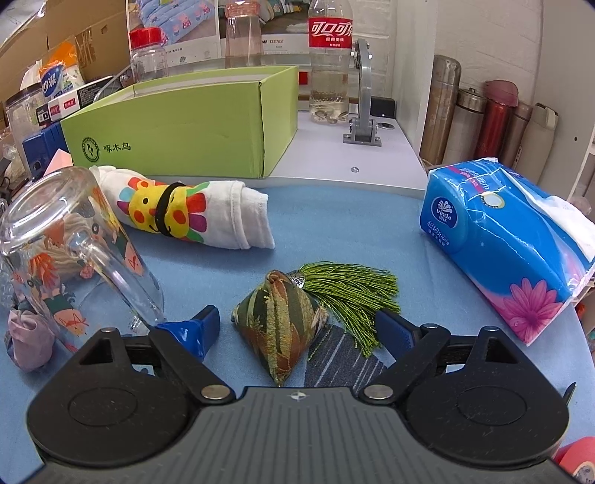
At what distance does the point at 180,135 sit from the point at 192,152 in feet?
0.066

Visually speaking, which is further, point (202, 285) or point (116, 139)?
point (116, 139)

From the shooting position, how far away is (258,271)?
0.605 feet

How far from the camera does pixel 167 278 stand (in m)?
0.182

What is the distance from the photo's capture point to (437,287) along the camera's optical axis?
17.2cm

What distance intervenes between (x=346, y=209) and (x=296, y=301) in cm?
11.8

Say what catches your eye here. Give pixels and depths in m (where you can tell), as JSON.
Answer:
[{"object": "tipped glass mug", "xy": [66, 245]}, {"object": "tasselled fabric sachet", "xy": [283, 327], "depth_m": 0.129}, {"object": "tissue pack", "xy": [502, 242], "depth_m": 0.134}, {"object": "rolled printed cloth", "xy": [186, 214], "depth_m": 0.175}]

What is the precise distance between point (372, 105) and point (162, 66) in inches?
14.18

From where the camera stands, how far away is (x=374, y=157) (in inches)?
11.33

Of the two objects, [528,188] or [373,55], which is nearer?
[528,188]

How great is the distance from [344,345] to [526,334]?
0.120 m

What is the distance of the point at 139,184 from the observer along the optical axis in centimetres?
18.8

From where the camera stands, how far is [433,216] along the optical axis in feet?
0.616

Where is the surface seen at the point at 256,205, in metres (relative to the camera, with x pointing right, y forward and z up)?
(-0.025, 0.167, 0.023)

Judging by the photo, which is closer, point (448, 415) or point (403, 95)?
point (448, 415)

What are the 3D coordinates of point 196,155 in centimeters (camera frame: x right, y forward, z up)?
(-9.5, 23.8, 8.3)

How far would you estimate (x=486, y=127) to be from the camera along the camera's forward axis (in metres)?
0.411

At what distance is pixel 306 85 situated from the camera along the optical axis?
1.341ft
